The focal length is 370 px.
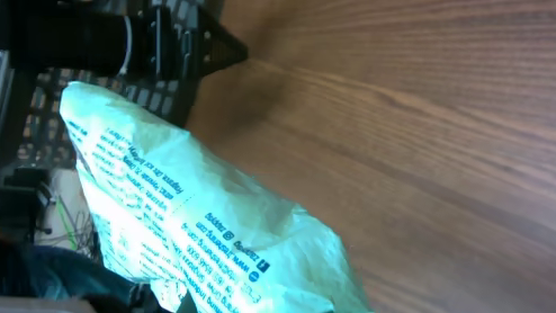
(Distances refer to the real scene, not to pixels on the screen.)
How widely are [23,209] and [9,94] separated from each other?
313.9 centimetres

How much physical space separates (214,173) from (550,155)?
0.991 feet

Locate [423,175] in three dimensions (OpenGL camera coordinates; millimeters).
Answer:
(135, -17, -351)

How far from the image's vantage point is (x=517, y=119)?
312 mm

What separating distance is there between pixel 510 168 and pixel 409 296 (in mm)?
140

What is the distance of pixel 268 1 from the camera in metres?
0.536

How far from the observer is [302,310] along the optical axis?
6.7 cm

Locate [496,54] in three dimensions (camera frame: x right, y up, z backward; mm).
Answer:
(188, 88, -330)

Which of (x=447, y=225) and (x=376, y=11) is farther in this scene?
(x=376, y=11)

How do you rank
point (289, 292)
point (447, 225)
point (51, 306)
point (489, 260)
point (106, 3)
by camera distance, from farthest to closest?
point (106, 3)
point (51, 306)
point (447, 225)
point (489, 260)
point (289, 292)

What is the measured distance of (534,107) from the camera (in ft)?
1.003

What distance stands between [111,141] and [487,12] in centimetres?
35.6

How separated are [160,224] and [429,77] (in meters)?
0.339

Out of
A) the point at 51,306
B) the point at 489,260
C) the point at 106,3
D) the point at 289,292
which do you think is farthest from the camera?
the point at 106,3

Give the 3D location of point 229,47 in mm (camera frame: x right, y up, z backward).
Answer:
(-51, 112, -376)

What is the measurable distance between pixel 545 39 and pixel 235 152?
14.21 inches

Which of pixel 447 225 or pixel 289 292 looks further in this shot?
pixel 447 225

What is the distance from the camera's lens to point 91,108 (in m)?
0.109

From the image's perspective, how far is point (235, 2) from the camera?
1.928 ft

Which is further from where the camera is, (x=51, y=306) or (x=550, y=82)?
(x=51, y=306)

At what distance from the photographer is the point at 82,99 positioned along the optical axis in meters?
0.112

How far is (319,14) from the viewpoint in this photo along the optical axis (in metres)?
0.469

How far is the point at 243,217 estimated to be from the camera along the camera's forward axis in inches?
3.13
